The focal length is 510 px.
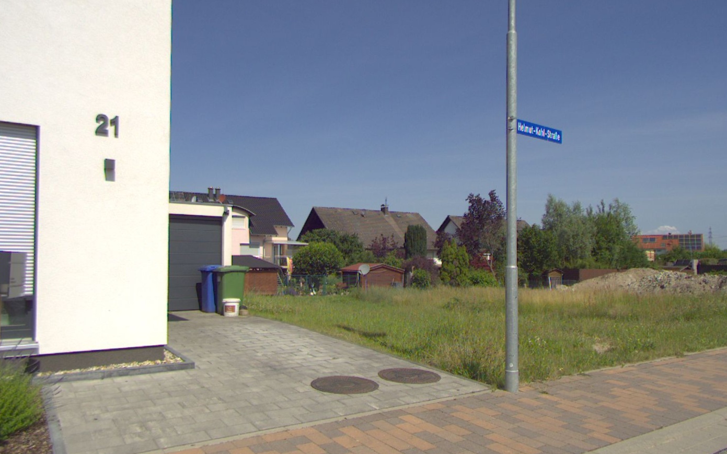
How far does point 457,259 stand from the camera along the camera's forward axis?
44.3 meters

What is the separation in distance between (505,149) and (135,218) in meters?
4.28

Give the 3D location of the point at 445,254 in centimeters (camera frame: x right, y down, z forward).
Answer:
(691, 230, 4420)

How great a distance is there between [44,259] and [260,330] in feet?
12.0

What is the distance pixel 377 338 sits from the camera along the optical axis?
27.4 feet

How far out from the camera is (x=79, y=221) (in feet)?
18.4

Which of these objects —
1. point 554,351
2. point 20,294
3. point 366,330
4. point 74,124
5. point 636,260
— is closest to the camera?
point 20,294

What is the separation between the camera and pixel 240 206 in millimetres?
54724

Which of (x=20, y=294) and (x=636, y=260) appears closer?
(x=20, y=294)

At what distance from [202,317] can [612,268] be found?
160 ft

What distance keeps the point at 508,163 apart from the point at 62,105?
492 centimetres

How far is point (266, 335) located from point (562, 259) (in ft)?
178

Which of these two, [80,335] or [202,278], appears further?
[202,278]

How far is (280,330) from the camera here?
8.45 m

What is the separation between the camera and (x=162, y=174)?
6.18m

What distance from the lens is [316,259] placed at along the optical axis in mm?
39761

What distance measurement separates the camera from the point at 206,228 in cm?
1248

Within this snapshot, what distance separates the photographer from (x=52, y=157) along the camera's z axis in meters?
5.47

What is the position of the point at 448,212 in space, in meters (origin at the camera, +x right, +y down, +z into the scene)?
(12.65, -2.02, 78.25)

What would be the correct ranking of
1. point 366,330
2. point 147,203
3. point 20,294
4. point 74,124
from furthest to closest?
point 366,330
point 147,203
point 74,124
point 20,294

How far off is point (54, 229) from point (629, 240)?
218ft

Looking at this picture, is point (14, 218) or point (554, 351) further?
point (554, 351)

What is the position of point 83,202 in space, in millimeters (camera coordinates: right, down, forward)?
(-3120, -261, 5634)
